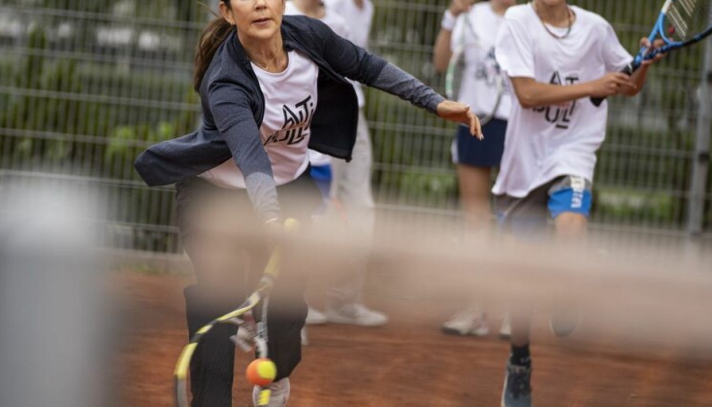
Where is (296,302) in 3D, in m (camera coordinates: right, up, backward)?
(-0.19, -0.32, -8.82)

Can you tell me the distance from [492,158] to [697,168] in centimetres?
282

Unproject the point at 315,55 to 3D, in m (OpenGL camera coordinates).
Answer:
(-0.13, 0.49, -8.91)

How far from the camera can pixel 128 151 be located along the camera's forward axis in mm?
17686

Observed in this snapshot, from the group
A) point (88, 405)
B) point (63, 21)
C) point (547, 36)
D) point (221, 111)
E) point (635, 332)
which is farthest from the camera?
point (63, 21)

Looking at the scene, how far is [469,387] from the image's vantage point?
40.8ft

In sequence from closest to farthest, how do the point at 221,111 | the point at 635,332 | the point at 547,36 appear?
the point at 635,332, the point at 221,111, the point at 547,36

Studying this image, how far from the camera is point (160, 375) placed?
37.3 ft

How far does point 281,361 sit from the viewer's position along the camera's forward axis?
29.3 feet

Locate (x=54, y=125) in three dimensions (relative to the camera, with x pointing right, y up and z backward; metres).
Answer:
(-1.97, 0.51, -17.69)

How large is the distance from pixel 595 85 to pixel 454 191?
20.4 ft

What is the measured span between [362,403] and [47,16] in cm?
675

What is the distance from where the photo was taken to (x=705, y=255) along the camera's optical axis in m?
17.4

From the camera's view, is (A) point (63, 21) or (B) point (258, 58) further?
(A) point (63, 21)

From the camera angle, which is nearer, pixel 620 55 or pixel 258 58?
pixel 258 58

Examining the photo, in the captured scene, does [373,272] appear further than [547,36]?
No

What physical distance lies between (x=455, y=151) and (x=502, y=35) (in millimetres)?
3639

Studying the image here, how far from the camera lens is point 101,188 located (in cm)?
1741

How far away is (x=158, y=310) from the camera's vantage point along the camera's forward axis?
5.60 m

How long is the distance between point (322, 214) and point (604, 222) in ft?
19.2

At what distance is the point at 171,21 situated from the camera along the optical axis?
17.4 meters

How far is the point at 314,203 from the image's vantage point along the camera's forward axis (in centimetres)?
946

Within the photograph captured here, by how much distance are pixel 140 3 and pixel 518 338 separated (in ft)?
23.0
